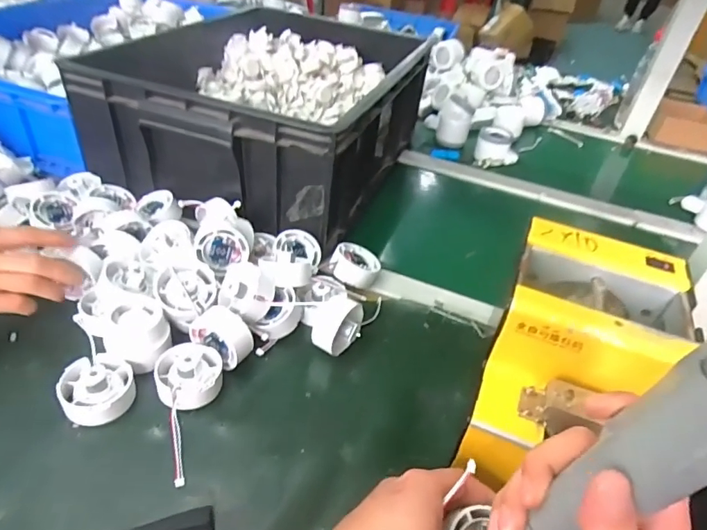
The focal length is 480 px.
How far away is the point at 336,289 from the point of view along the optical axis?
20.22 inches

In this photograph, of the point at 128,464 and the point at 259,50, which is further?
the point at 259,50

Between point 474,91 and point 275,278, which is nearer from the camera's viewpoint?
point 275,278

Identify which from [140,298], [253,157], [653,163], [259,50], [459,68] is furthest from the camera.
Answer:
[459,68]

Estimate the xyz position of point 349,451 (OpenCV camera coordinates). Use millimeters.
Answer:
(-3, 150, 382)

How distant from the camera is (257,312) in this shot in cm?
44.5

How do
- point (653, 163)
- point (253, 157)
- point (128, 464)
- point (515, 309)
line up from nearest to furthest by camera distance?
point (515, 309)
point (128, 464)
point (253, 157)
point (653, 163)

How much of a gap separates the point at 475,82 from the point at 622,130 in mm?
327

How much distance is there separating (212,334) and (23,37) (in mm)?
762

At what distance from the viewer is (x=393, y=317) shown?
1.667 feet

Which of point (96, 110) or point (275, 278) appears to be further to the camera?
point (96, 110)

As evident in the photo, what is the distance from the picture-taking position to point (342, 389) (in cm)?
44.0

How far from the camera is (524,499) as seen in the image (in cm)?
23.8

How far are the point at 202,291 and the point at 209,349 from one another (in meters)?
0.057

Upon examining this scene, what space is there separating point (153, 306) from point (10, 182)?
319 millimetres

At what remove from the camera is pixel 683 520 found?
0.694 feet

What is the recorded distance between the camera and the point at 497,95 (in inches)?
42.03

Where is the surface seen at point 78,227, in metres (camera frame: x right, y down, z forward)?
(-0.307, -0.042, 0.530)

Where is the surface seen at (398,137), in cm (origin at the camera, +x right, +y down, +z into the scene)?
(7.7, -21.8, 81.5)

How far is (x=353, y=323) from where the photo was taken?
45.2 centimetres

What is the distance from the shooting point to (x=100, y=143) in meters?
0.588

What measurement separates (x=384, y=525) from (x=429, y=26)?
239.9cm

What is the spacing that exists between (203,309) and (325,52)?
0.534m
